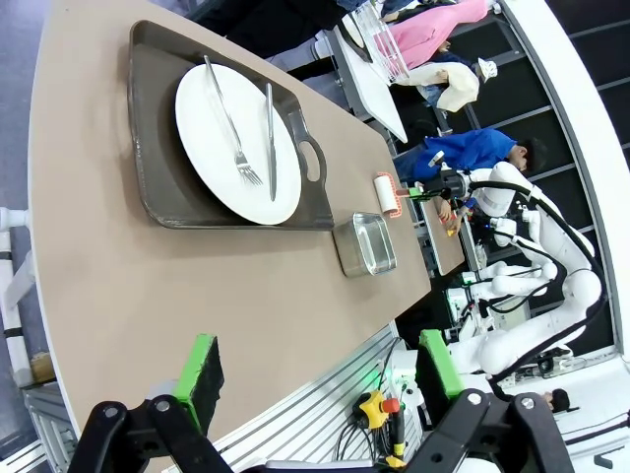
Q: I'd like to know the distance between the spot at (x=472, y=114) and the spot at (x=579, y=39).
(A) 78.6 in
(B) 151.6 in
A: A
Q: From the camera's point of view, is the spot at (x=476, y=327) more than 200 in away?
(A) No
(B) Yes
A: A
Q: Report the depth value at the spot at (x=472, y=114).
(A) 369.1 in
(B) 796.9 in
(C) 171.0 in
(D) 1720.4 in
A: C
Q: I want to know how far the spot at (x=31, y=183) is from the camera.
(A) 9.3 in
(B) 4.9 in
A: A
